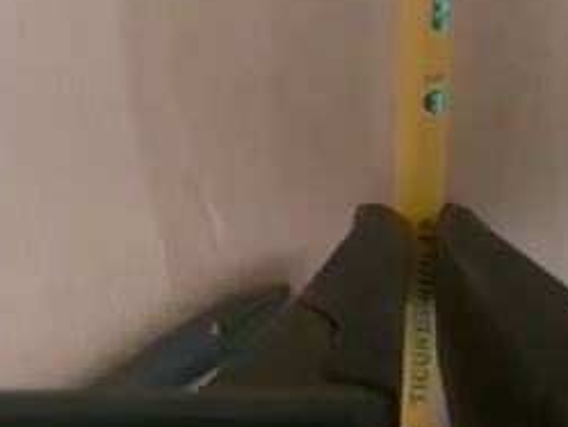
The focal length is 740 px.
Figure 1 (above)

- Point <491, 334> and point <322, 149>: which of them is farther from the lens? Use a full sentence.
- Between point <491, 334> and point <322, 149>, the object deeper in the scene is point <322, 149>.
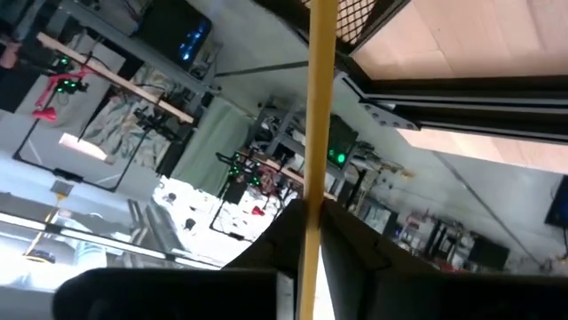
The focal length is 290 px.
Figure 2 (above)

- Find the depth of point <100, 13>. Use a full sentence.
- Point <100, 13> appears at a camera distance of 2.600 meters.
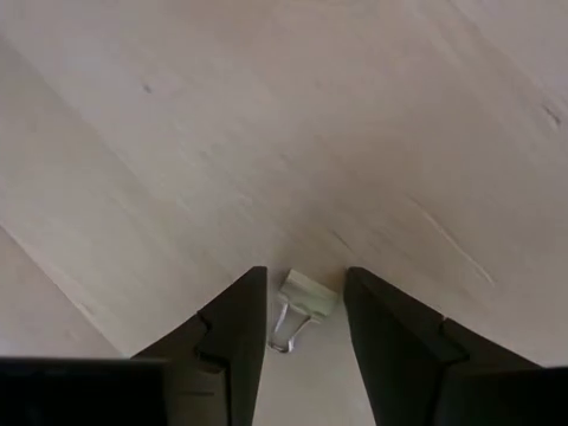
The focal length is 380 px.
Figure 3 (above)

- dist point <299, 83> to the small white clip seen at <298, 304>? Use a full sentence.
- The straight-line distance between point <299, 83> and the small white clip seen at <298, 304> is 0.056 meters.
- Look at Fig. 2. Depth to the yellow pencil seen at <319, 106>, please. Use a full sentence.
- The distance from the camera to the yellow pencil seen at <319, 106> is 0.082 meters.
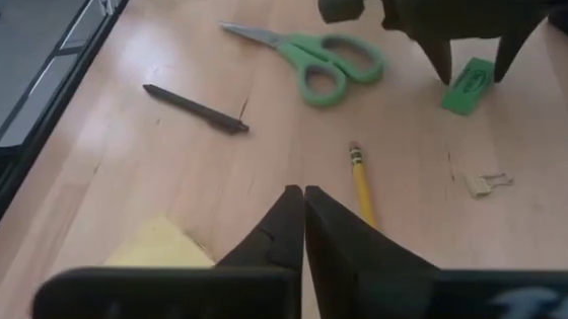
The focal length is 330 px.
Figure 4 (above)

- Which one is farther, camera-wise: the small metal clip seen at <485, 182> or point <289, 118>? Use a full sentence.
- Between the small metal clip seen at <485, 182> and point <289, 118>, the one lying at greater depth is point <289, 118>.
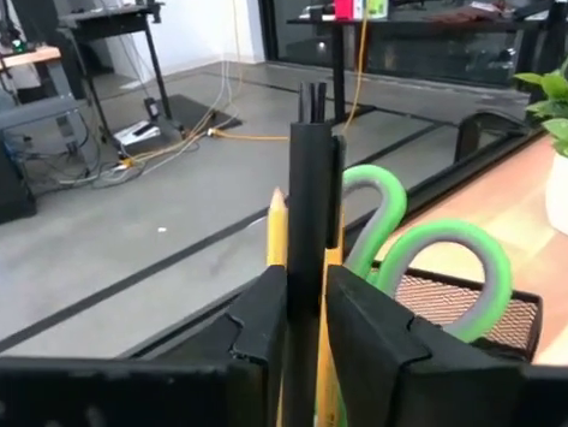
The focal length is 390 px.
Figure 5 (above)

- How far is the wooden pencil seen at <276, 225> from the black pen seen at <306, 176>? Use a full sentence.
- Taking depth into account, the wooden pencil seen at <276, 225> and the black pen seen at <306, 176> are 0.020 meters apart.
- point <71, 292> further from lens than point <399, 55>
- no
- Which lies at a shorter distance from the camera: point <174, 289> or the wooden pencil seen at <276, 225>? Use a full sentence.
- From the camera's viewpoint, the closer of point <174, 289> and the wooden pencil seen at <276, 225> is the wooden pencil seen at <276, 225>.
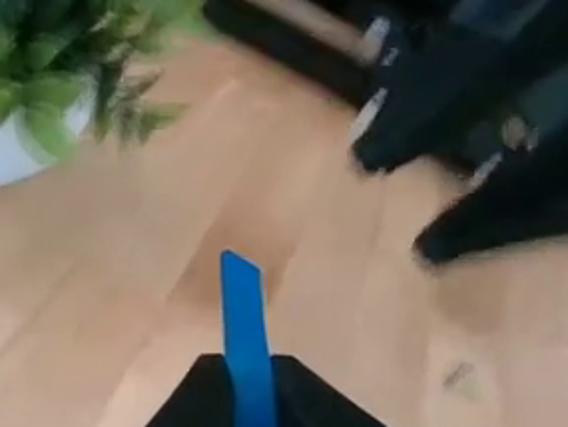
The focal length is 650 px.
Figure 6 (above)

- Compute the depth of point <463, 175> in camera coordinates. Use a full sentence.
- The z-distance from the camera to point <463, 175> is 0.583 meters.
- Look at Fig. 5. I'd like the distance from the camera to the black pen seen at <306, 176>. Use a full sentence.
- The distance between the lens and the black pen seen at <306, 176> is 0.095 meters.
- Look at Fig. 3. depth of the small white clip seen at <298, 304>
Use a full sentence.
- The camera sees the small white clip seen at <298, 304> at a depth of 0.100 meters.
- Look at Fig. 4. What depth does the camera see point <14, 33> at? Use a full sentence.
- The image puts point <14, 33> at a depth of 2.377 meters.
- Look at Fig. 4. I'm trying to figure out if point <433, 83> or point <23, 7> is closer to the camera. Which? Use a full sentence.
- Out of point <433, 83> and point <23, 7>, closest to the camera is point <433, 83>.
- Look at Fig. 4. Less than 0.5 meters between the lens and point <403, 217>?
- yes
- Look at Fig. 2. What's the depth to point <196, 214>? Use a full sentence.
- Point <196, 214> lies at roughly 3.961 meters from the camera.
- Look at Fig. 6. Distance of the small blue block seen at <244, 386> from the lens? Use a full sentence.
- The small blue block seen at <244, 386> appears at a camera distance of 0.091 meters.
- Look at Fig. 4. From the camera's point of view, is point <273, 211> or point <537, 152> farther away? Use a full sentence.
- Comparing how far point <537, 152> and point <273, 211> are from the camera, the farther is point <537, 152>.
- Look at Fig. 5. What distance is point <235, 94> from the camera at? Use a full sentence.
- Measured from the camera, point <235, 94> is 4.251 meters away.
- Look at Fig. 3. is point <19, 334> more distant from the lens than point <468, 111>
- yes
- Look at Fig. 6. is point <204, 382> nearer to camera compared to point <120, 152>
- yes
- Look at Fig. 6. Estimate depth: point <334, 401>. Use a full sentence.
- The distance between the lens and point <334, 401> is 0.085 meters.
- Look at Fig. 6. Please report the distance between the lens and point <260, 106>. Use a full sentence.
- From where the picture was taken, point <260, 106> is about 0.507 meters away.
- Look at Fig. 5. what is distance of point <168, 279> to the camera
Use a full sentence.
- The camera is separated from point <168, 279> by 1.728 meters.
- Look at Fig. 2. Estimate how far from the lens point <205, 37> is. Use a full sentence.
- Relative to the camera, point <205, 37> sits at a depth of 2.582 meters.
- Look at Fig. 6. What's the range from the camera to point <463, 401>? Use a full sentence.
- Along the camera's viewing axis, point <463, 401> is 0.358 meters out.
